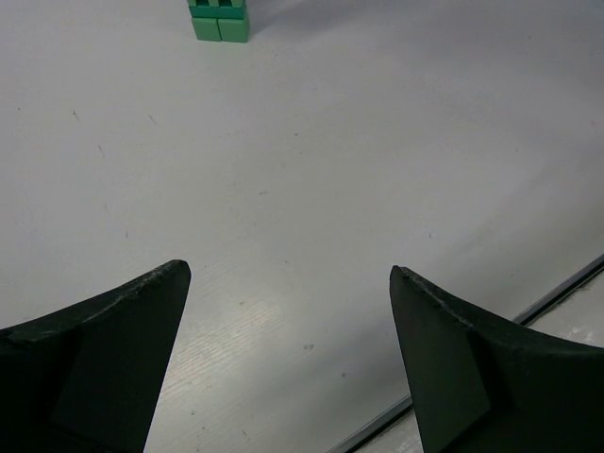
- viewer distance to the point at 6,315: 345 mm
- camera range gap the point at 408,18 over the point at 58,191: 75 mm
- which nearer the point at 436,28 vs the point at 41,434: The point at 41,434
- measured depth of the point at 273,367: 339 mm
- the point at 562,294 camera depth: 363 mm
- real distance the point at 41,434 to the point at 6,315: 359 mm
